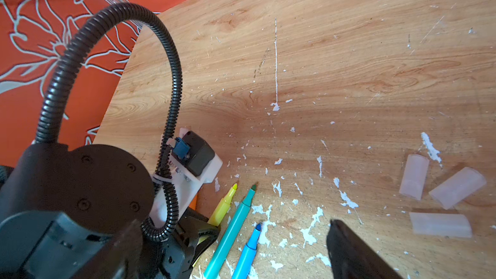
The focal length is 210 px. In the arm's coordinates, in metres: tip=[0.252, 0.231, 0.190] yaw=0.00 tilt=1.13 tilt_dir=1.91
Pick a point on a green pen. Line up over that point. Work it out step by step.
Green pen: pixel (215, 264)
Where the gripper would land: (335, 245)
Gap right in the image ≈ -0.142 m
Gap up in the image ≈ -0.019 m
Image right, in the arm's axes = (cos(yaw), sin(yaw)) = (cos(0.00), sin(0.00)) = (1.000, 0.000)
Image up, in the arm's axes = (-sin(yaw), cos(yaw)) = (0.000, 1.000)
Move = gap right × image right + gap up × image up = -0.142 × (1.000, 0.000) + (-0.019) × (0.000, 1.000) = (-0.142, -0.019) m
Goal = tip + move = (0.252, 0.231) + (-0.142, -0.019) = (0.110, 0.212) m
Length of the move = √((-0.142)² + (-0.019)²) = 0.143 m
Lined up to begin with (within 0.02 m)? 0.143 ≥ 0.02, so no
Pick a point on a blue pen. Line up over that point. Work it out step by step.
Blue pen: pixel (242, 270)
Where the gripper would land: (335, 245)
Gap right in the image ≈ -0.103 m
Gap up in the image ≈ -0.022 m
Image right, in the arm's axes = (cos(yaw), sin(yaw)) = (cos(0.00), sin(0.00)) = (1.000, 0.000)
Image up, in the arm's axes = (-sin(yaw), cos(yaw)) = (0.000, 1.000)
Move = gap right × image right + gap up × image up = -0.103 × (1.000, 0.000) + (-0.022) × (0.000, 1.000) = (-0.103, -0.022) m
Goal = tip + move = (0.252, 0.231) + (-0.103, -0.022) = (0.149, 0.209) m
Length of the move = √((-0.103)² + (-0.022)²) = 0.105 m
Lined up to begin with (within 0.02 m)? 0.105 ≥ 0.02, so no
